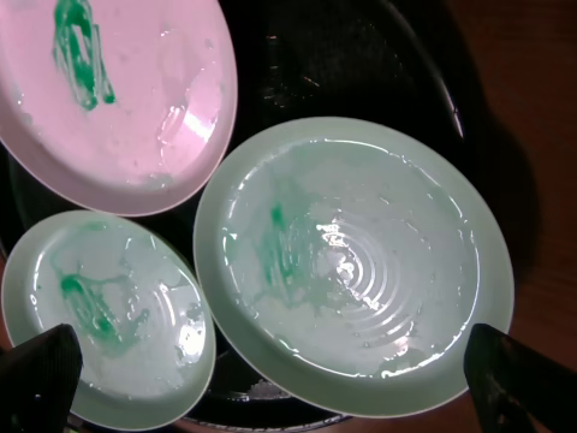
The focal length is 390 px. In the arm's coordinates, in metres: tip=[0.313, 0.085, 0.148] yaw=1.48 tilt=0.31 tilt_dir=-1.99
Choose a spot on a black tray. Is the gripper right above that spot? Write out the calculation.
Black tray: pixel (337, 60)
Spot straight below the gripper: (339, 197)
Offset right in the image: about -0.008 m
Offset up in the image: about 0.075 m
Image right, in the arm's axes = (cos(yaw), sin(yaw)) = (cos(1.48), sin(1.48)) = (0.091, 0.996)
Image up, in the arm's axes = (-sin(yaw), cos(yaw)) = (-0.996, 0.091)
Move = offset right * image right + offset up * image up = -0.008 * (0.091, 0.996) + 0.075 * (-0.996, 0.091) = (-0.075, -0.001) m
Target = tip + move = (0.313, 0.085) + (-0.075, -0.001) = (0.238, 0.084) m
Distance to move = sqrt((-0.075)^2 + (-0.001)^2) = 0.075 m
Lined up (within 0.02 m)? 0.075 >= 0.02, so no
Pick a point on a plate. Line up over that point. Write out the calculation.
Plate: pixel (354, 266)
Spot straight below the gripper: (339, 197)
Offset right in the image: about 0.011 m
Offset up in the image: about -0.044 m
Image right, in the arm's axes = (cos(yaw), sin(yaw)) = (cos(1.48), sin(1.48)) = (0.091, 0.996)
Image up, in the arm's axes = (-sin(yaw), cos(yaw)) = (-0.996, 0.091)
Move = offset right * image right + offset up * image up = 0.011 * (0.091, 0.996) + (-0.044) * (-0.996, 0.091) = (0.045, 0.007) m
Target = tip + move = (0.313, 0.085) + (0.045, 0.007) = (0.358, 0.092) m
Distance to move = sqrt(0.045^2 + 0.007^2) = 0.046 m
Lined up already (within 0.02 m)? 0.046 >= 0.02, so no
